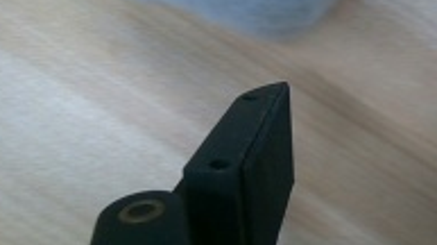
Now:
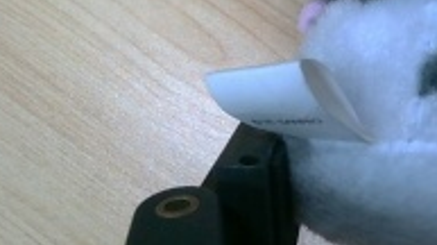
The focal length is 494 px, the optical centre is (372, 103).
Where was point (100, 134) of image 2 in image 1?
out of view
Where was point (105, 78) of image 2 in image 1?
out of view
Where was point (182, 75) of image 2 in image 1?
out of view
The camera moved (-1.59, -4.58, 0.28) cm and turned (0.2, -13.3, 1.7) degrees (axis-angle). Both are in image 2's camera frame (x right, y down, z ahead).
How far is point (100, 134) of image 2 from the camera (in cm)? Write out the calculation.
Same point in image 1: out of view, so can't triangulate
Depth: about 13.9 cm
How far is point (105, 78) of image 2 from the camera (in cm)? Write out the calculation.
Same point in image 1: out of view, so can't triangulate
Depth: about 13.9 cm
